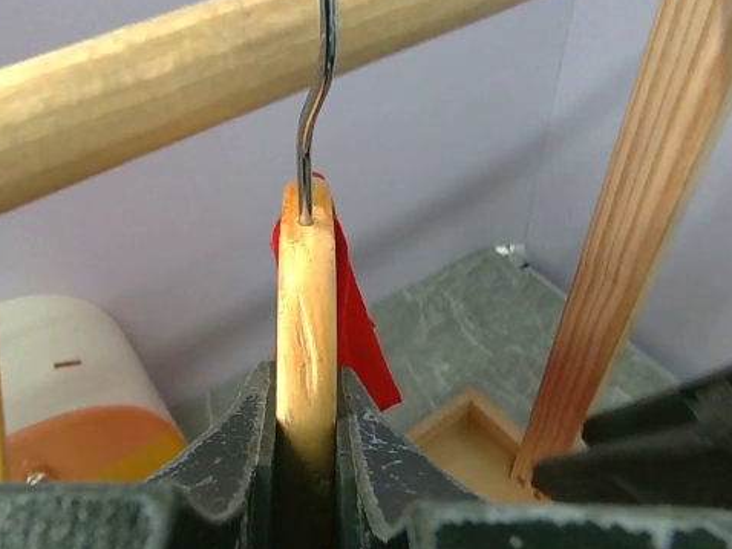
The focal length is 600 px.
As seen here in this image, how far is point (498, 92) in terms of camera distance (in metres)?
0.738

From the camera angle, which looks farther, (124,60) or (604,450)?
(604,450)

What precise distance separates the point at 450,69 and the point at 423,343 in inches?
13.47

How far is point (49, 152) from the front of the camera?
12.3cm

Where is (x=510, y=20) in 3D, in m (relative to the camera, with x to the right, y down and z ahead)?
(0.156, -0.277, 0.679)

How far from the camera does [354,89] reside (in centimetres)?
62.2

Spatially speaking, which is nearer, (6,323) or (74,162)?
(74,162)

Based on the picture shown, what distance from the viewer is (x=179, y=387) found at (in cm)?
73.1

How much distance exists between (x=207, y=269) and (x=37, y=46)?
0.926 feet

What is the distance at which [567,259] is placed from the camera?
0.890 metres

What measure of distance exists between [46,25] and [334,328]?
1.434 feet

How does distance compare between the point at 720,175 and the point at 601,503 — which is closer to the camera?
the point at 601,503

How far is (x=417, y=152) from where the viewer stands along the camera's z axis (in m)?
0.727

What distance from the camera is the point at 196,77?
0.448ft

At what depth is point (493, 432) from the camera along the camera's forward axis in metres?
0.665

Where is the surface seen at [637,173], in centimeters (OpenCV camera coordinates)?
(15.5, -5.8, 35.9)

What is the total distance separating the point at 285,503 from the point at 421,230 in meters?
0.731
